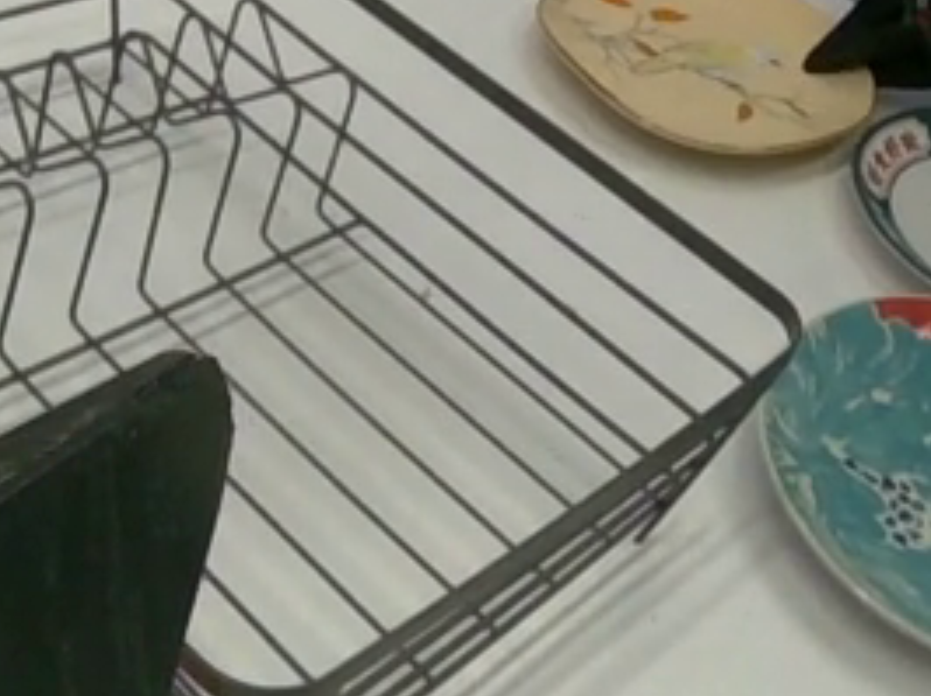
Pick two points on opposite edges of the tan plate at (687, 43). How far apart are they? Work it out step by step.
Physical span ≈ 20.4 cm
Edge pixels: (539, 0), (868, 110)
Span in the image = √((868 - 539)² + (110 - 0)²) = 347 px
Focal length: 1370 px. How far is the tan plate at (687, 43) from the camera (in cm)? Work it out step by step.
Distance = focal length × physical span / span in the image = 1370 × 20.4 / 347 = 80.5 cm
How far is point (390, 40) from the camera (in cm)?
76.6
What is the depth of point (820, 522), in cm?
54.7
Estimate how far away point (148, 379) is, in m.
0.131
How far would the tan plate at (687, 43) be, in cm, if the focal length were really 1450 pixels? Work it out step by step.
Distance = focal length × physical span / span in the image = 1450 × 20.4 / 347 = 85.2 cm
